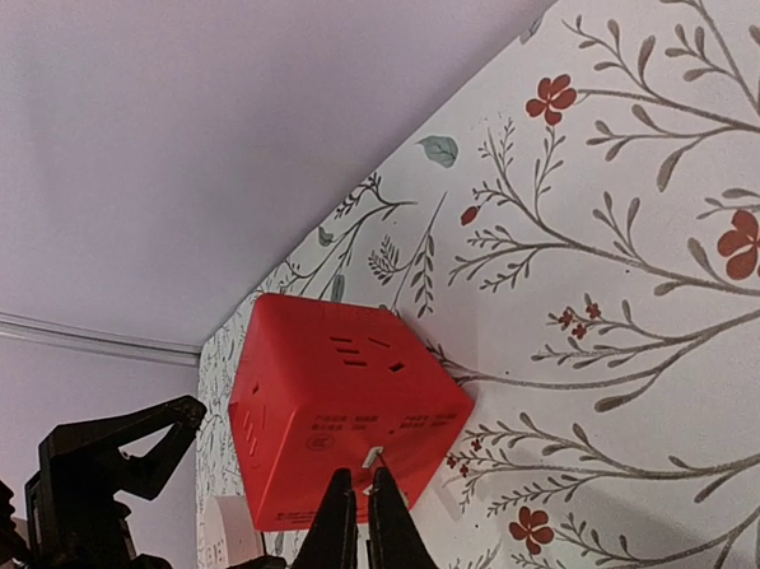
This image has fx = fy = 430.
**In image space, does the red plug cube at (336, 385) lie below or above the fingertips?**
above

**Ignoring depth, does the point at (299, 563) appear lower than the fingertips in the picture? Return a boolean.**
true

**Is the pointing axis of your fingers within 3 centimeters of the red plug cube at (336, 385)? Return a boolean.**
true

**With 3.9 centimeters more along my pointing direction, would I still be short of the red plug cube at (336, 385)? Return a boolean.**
false

